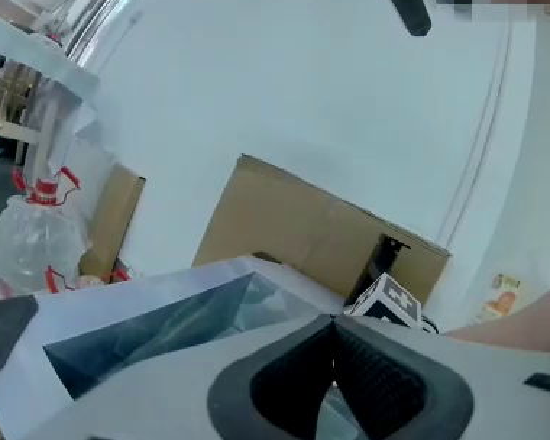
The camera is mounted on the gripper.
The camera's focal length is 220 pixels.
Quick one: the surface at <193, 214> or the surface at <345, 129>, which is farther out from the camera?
surface at <193, 214>
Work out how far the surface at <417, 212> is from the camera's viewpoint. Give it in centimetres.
45.4
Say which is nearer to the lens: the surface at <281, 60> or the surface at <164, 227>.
surface at <281, 60>
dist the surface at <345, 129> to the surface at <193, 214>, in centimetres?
52.3
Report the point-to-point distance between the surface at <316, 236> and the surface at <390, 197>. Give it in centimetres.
20.9
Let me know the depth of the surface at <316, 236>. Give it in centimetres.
52.2
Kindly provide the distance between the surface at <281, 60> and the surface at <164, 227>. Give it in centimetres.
68.0
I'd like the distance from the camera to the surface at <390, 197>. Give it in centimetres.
48.1
